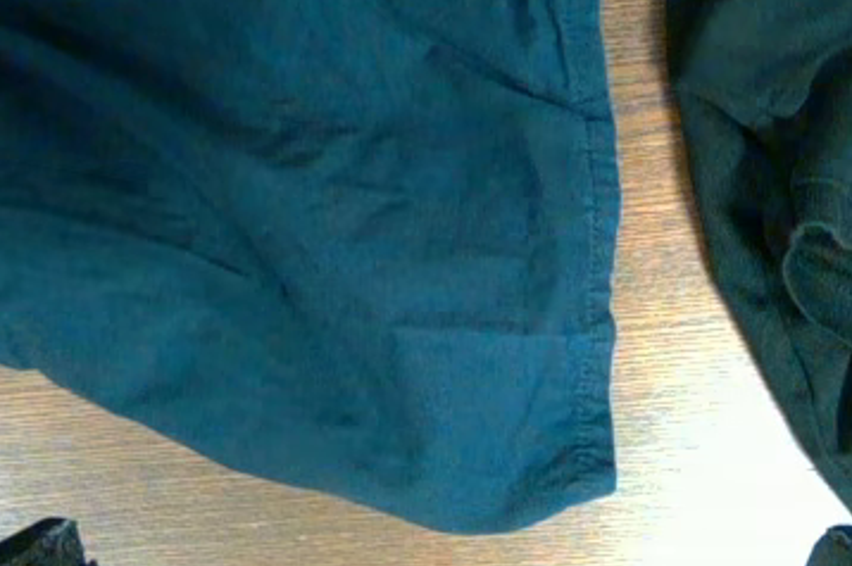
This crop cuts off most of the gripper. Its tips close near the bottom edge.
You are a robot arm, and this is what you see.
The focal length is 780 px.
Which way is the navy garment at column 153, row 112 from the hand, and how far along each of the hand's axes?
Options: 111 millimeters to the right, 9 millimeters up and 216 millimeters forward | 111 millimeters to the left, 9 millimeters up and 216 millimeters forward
111 millimeters to the left, 9 millimeters up and 216 millimeters forward

